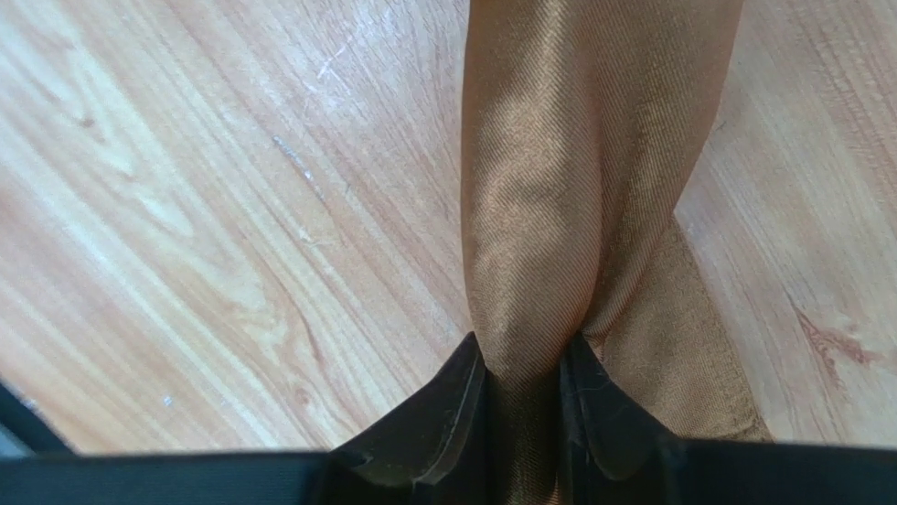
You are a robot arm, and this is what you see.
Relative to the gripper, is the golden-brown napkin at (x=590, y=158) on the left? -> no
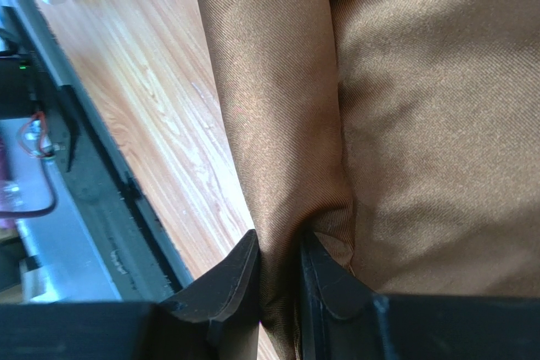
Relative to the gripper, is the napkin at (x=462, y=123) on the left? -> no
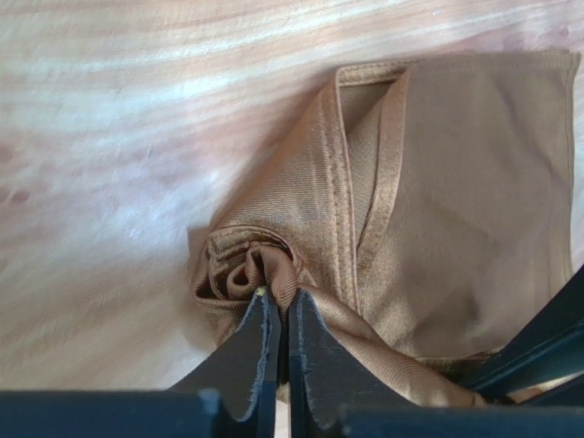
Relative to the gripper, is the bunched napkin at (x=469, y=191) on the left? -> no
